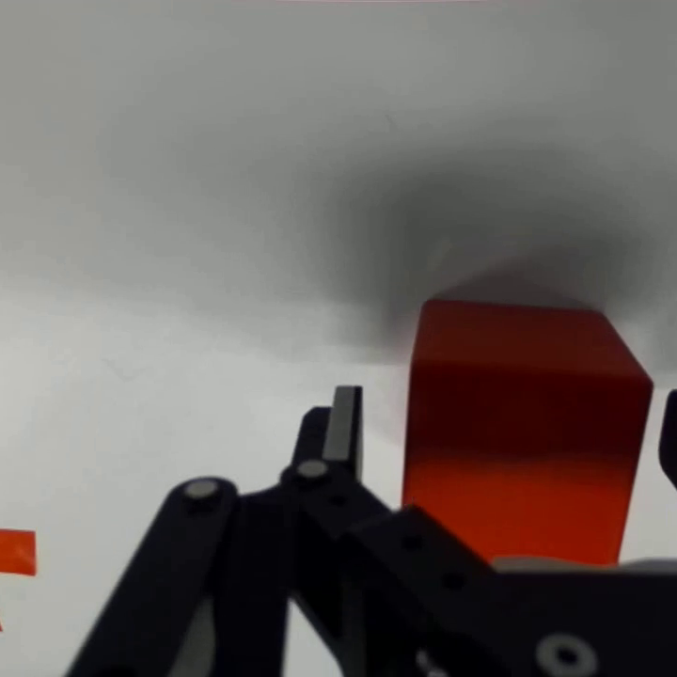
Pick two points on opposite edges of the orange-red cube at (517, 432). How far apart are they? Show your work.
Actual size ≈ 5.0 cm
Endpoints: (406, 424), (642, 441)
Size in pixels = √((642 - 406)² + (441 - 424)²) = 237 px
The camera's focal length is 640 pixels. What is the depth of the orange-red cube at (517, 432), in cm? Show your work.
Distance from the camera = focal length × actual size / size in pixels = 640 × 5.0 / 237 = 13.5 cm
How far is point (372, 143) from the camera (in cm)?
16.8
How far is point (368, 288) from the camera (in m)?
0.181
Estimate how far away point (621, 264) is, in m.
0.172
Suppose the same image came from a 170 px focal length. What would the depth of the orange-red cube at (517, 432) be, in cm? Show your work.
Distance from the camera = focal length × actual size / size in pixels = 170 × 5.0 / 237 = 3.6 cm
